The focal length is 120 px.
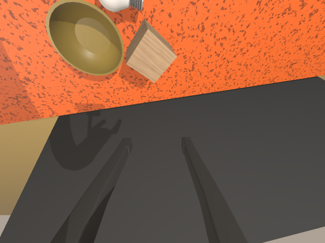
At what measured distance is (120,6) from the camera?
0.488ft

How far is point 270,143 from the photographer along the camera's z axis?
56.5 cm

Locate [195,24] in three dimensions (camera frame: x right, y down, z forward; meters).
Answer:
(0.054, -0.162, 0.200)

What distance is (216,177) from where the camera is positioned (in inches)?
19.01

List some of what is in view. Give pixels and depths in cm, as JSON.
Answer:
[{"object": "bowl", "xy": [85, 37], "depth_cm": 18.4}, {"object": "cube", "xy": [149, 52], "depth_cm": 17.1}]

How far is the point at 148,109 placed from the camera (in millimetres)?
739

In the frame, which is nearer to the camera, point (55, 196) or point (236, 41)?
point (236, 41)

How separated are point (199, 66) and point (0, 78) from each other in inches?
14.52

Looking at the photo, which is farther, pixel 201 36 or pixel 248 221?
pixel 248 221

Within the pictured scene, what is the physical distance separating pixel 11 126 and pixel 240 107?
180.9cm

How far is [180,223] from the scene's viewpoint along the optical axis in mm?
400

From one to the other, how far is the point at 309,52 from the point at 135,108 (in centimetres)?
69.6

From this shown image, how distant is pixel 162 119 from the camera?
68.4 cm

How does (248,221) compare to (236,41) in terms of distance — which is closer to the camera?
(236,41)

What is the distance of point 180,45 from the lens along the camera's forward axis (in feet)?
0.727

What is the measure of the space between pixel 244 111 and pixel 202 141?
1.095 ft

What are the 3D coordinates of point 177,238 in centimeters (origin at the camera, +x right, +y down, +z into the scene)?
(4.7, 36.9, 37.8)

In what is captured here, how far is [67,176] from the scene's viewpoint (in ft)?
1.671
